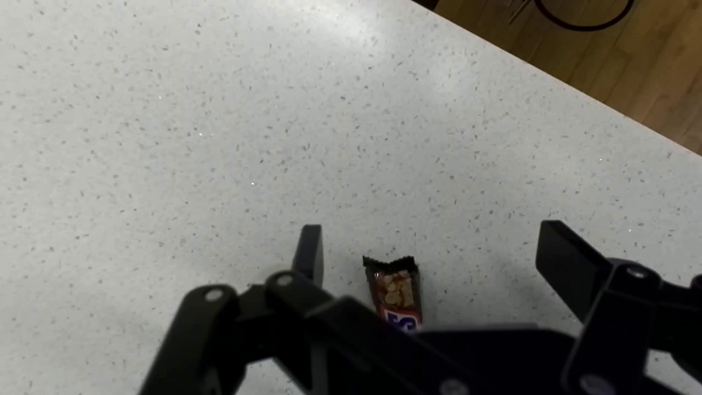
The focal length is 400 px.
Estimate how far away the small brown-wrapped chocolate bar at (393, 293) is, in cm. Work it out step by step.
True size ~ 3.0 cm
Endpoints: (371, 295), (419, 291)
Apparent size = sqrt((419 - 371)**2 + (295 - 291)**2) = 48 px
Depth = focal length * true size / apparent size = 400 * 3.0 / 48 = 25.0 cm
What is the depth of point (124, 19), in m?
0.255
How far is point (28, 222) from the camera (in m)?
0.271
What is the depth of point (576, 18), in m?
1.090
